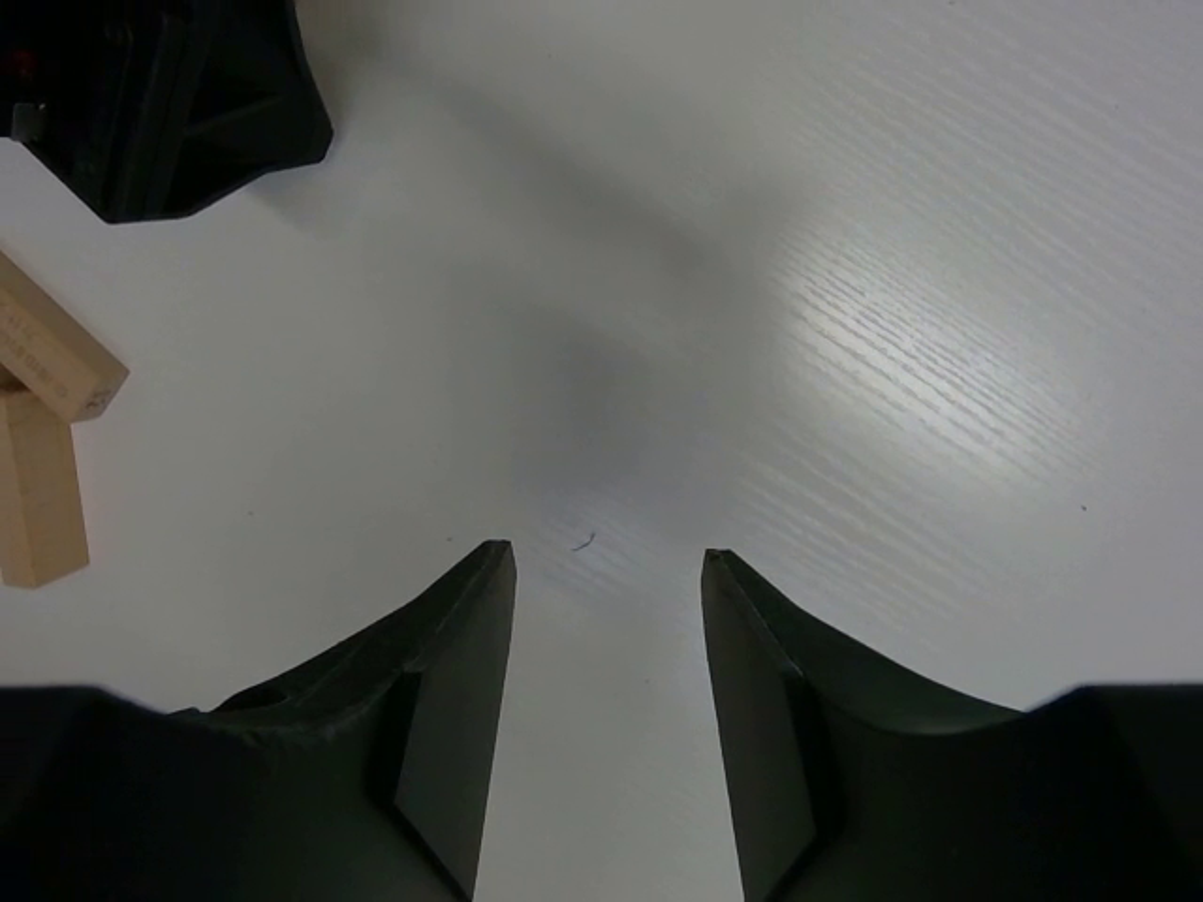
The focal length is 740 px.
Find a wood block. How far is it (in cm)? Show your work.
Position in the image: (47, 348)
Endpoints: (14, 373), (68, 315)
Apparent size = √((68 - 14)² + (373 - 315)²) = 79 px
Actual size ≈ 2.8 cm
Distance from the camera = focal length · actual size / apparent size = 740 · 2.8 / 79 = 26.2 cm
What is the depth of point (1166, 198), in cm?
20.6
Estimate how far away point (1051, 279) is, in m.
0.216
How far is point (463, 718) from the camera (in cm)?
10.6
